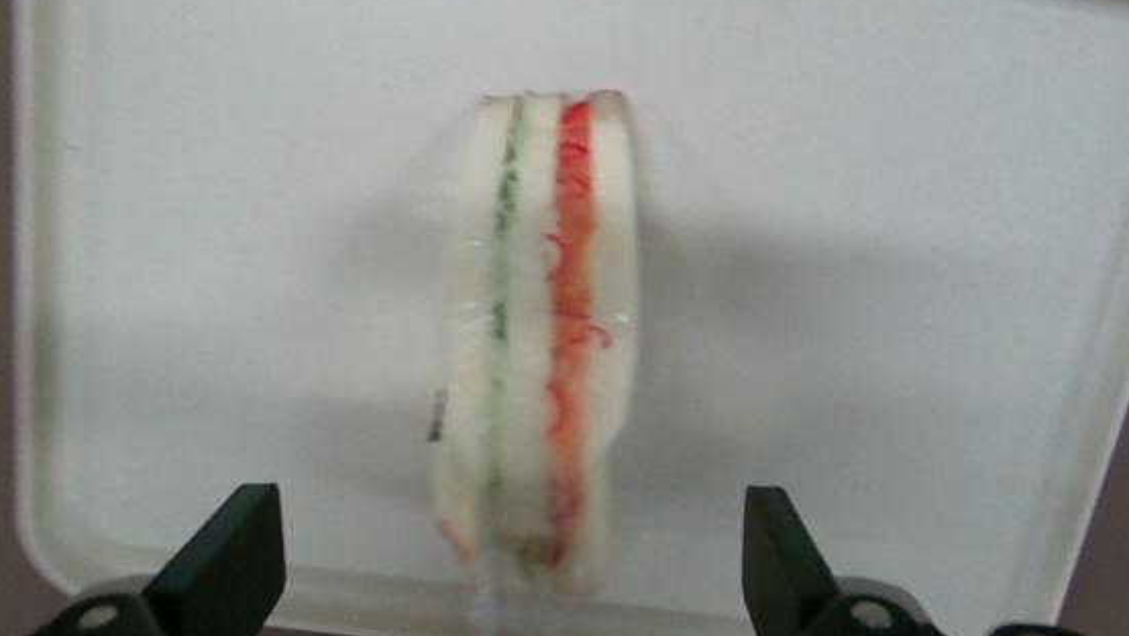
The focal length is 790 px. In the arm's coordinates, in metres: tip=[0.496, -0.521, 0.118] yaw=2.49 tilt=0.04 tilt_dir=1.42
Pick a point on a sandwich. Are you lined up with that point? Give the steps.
Sandwich: at (534, 337)
Where the gripper would land: (527, 412)
Offset right in the image ≈ 0.002 m
Offset up in the image ≈ 0.019 m
Image right, in the arm's axes = (cos(yaw), sin(yaw)) = (cos(2.49), sin(2.49)) = (-0.795, 0.606)
Image up, in the arm's axes = (-sin(yaw), cos(yaw)) = (-0.606, -0.795)
Move = offset right × image right + offset up × image up = 0.002 × (-0.795, 0.606) + 0.019 × (-0.606, -0.795) = (-0.013, -0.014) m
Target = tip + move = (0.496, -0.521) + (-0.013, -0.014) = (0.483, -0.535) m
Length of the move = √((-0.013)² + (-0.014)²) = 0.019 m
Lined up (within 0.02 m)? 0.019 < 0.02, so yes
